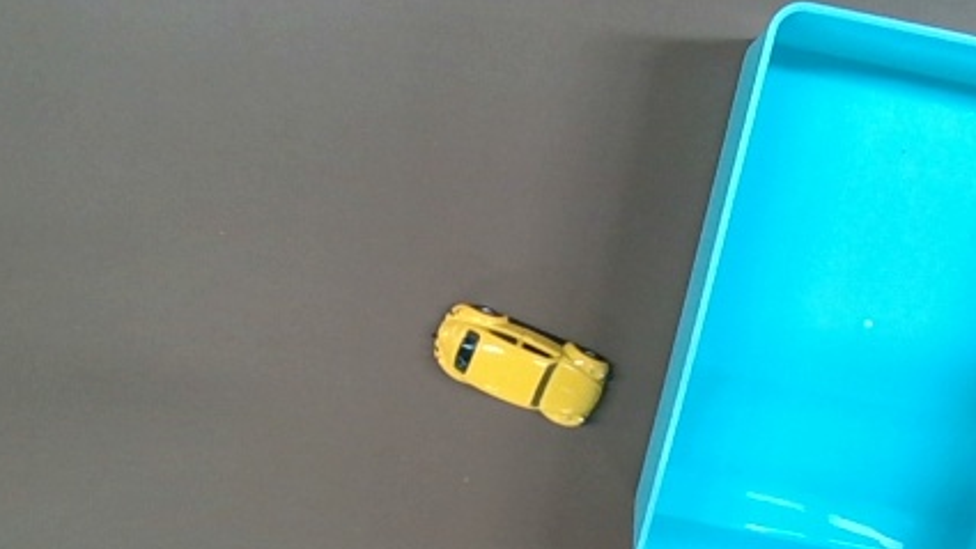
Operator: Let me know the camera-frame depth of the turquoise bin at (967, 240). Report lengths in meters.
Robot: 0.518 m.
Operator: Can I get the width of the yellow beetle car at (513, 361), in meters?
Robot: 0.045 m.
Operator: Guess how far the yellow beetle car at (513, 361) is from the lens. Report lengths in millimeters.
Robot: 524 mm.
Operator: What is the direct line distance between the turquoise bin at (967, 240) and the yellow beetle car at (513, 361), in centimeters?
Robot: 27.6 cm.
